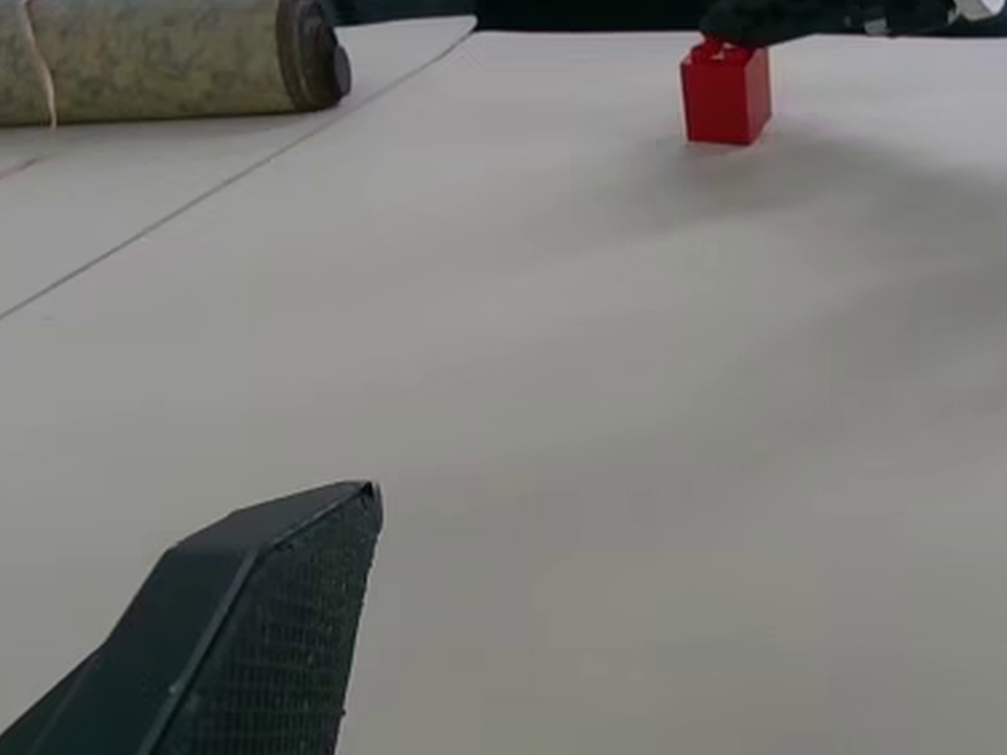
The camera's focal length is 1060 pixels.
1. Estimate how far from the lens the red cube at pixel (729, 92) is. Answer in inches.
19.4 inches
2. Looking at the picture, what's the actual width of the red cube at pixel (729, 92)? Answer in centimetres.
4.3 centimetres
